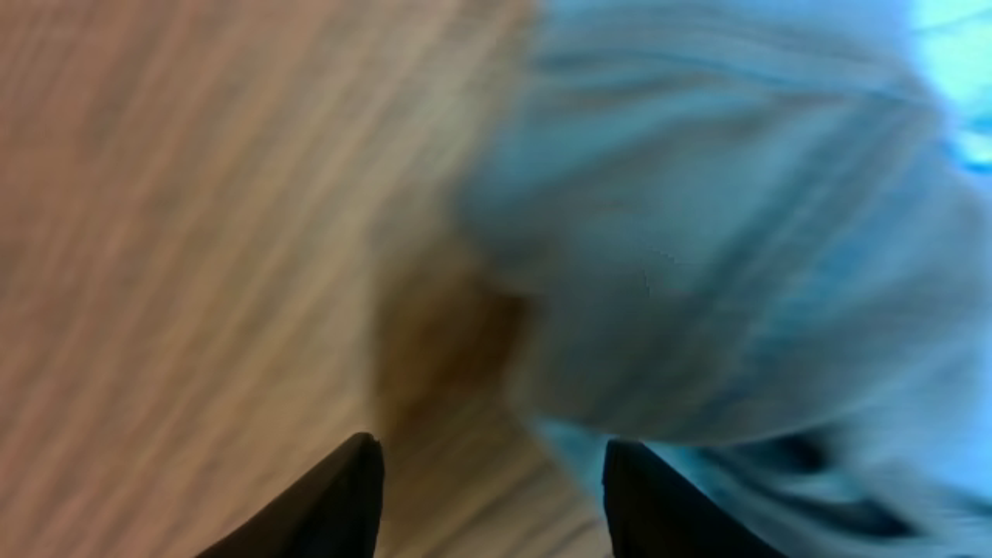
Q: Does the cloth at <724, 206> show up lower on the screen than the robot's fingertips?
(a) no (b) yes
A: a
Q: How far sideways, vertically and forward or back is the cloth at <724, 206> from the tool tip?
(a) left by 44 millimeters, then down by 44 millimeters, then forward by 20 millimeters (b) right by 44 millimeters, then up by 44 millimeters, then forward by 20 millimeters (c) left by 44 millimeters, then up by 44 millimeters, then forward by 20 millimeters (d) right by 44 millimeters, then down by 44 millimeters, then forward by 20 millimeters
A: b
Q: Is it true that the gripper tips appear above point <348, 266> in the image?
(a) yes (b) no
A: b
